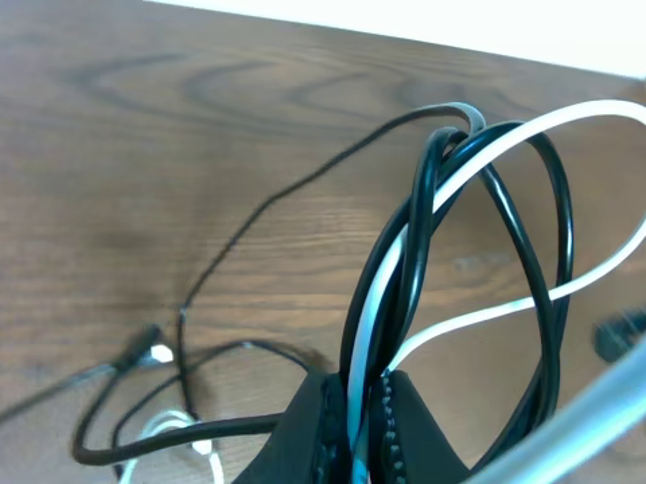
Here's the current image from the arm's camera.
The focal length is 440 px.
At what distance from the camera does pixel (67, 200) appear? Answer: Roughly 364 millimeters.
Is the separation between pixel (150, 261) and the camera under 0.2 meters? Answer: Nope.
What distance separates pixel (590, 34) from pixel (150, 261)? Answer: Close to 688 millimeters.
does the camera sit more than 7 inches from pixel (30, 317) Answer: Yep.
